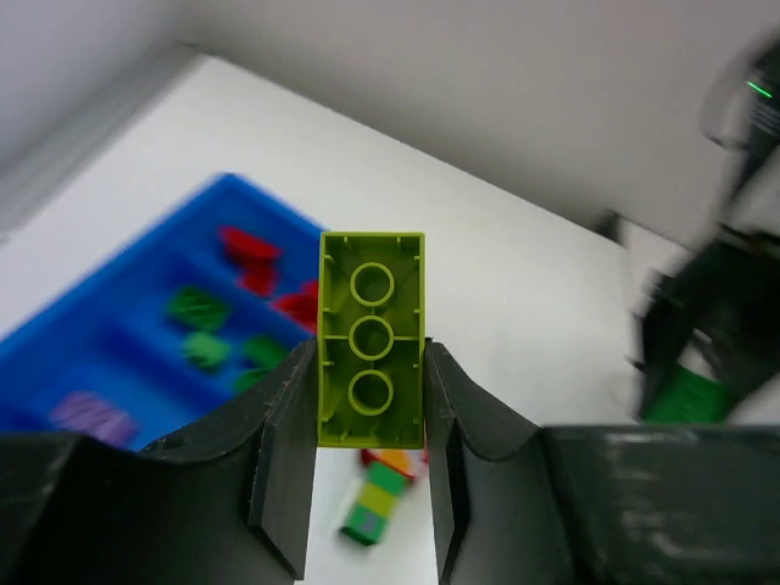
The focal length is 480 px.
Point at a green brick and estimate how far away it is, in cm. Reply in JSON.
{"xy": [372, 273], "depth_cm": 15.0}
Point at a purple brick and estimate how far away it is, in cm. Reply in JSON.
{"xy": [82, 411], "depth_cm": 35.7}
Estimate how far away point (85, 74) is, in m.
0.536
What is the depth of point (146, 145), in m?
0.551
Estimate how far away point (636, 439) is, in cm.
3.3
